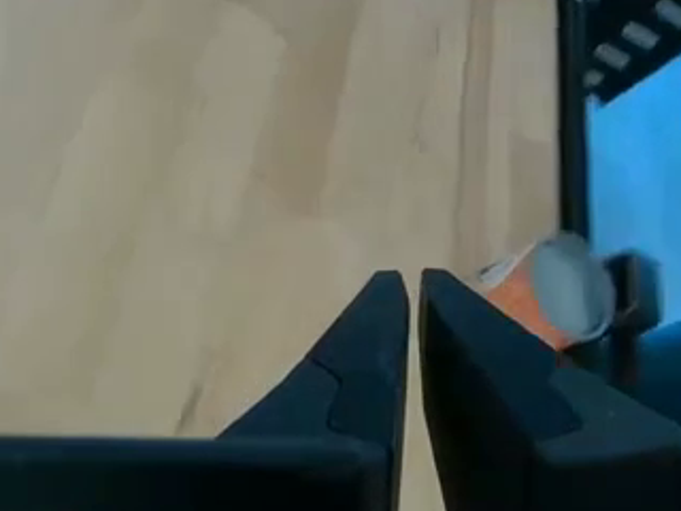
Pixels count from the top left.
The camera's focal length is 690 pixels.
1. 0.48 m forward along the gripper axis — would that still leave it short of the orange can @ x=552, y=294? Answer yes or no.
No.
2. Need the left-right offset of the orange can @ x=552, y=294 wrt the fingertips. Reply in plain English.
The sideways correction needed to align the end effector with the orange can @ x=552, y=294 is 0.113 m to the right.
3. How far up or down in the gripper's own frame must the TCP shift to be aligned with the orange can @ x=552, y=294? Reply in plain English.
The gripper's vertical error to the orange can @ x=552, y=294, expressed in its own frame, is 0.145 m down.
